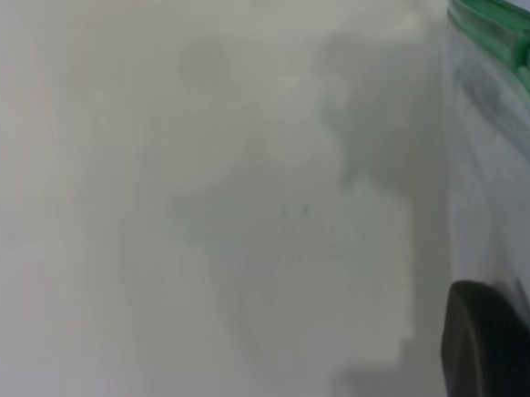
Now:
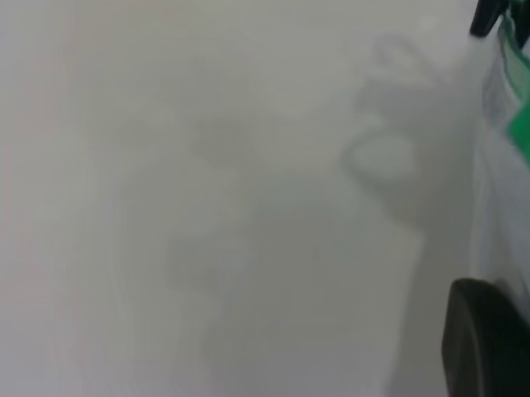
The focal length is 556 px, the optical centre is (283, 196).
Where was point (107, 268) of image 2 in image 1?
[76, 250]
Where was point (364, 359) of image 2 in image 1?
[361, 335]
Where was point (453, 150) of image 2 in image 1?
[451, 94]
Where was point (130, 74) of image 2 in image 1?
[84, 28]
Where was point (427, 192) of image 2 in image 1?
[423, 144]
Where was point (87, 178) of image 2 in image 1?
[47, 151]
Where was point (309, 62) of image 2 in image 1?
[283, 1]
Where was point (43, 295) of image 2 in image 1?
[10, 284]
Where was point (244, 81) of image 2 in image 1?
[212, 28]
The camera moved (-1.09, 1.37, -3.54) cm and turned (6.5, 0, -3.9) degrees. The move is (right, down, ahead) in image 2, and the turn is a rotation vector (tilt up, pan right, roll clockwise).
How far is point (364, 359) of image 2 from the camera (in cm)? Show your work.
In image 1: (361, 335)
Lens distortion: small
Without the rotation = (361, 335) rotated by (-6.5, 0, 3.9) degrees = (352, 409)
Disparity in y = 409 − 359 = 50 px
Pixels from centre = 409 − 196 = 213 px
Depth = (focal length × move down − pixels from centre × move ahead) ÷ disparity = (556 × 1.37 − 213 × (-3.54)) ÷ 50 = (761.72 − (-754.02)) ÷ 50 = 1515.74 ÷ 50 = 30.3 cm
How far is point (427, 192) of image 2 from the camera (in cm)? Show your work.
In image 1: (423, 144)
Lens distortion: small
Without the rotation = (423, 144) rotated by (-6.5, 0, 3.9) degrees = (424, 217)
Disparity in y = 217 − 192 = 25 px
Pixels from centre = 217 − 196 = 21 px
Depth = (focal length × move down − pixels from centre × move ahead) ÷ disparity = (556 × 1.37 − 21 × (-3.54)) ÷ 25 = (761.72 − (-74.34)) ÷ 25 = 836.06 ÷ 25 = 33.4 cm
